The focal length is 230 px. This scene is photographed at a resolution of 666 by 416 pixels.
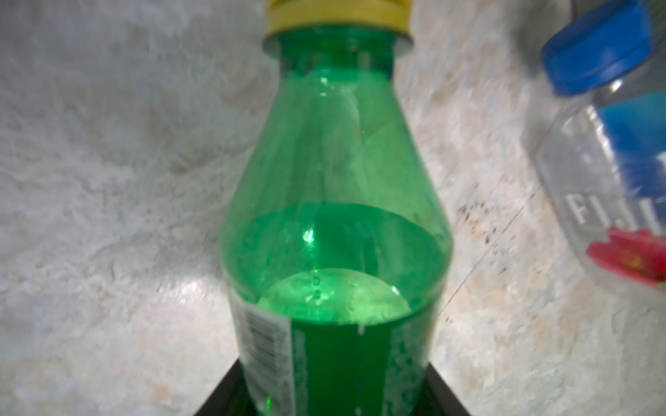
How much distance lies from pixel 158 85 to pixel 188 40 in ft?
0.070

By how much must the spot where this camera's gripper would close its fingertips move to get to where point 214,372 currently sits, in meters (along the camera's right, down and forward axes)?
(-0.062, 0.031, 0.035)

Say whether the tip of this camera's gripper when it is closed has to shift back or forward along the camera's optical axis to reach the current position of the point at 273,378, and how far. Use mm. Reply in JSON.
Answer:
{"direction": "back", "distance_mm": 41}

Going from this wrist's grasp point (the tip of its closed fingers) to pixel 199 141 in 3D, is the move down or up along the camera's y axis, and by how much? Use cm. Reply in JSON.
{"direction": "up", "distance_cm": 8.1}

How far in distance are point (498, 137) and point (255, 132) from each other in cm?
13.4

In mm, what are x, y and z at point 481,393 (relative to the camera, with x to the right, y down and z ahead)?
(114, 125, 173)

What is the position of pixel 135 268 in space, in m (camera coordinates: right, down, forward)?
(-0.091, 0.024, 0.110)

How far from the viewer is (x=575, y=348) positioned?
0.183 meters

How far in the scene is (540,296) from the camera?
0.541 ft

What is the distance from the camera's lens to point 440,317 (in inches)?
5.95

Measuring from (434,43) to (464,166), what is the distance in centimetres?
6.2

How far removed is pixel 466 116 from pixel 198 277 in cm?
16.1

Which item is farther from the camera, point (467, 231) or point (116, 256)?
point (467, 231)

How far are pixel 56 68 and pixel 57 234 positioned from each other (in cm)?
6.4

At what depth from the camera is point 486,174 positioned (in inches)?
5.36

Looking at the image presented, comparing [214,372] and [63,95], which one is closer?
[63,95]

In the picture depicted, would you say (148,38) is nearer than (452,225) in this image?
Yes

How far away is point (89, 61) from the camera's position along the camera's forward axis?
0.302 ft

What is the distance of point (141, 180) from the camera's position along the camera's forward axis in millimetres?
104

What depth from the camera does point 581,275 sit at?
0.168 metres

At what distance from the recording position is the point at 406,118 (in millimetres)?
119

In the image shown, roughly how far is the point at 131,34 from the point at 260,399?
0.130m

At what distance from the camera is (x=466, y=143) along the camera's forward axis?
0.426 feet

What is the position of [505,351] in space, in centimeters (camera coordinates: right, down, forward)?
(12.9, 9.3, 16.9)

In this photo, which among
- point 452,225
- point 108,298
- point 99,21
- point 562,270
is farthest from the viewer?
point 562,270

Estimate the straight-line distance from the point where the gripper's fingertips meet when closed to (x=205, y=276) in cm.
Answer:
6.9

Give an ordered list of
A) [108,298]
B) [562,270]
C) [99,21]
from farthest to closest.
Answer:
[562,270] > [108,298] > [99,21]
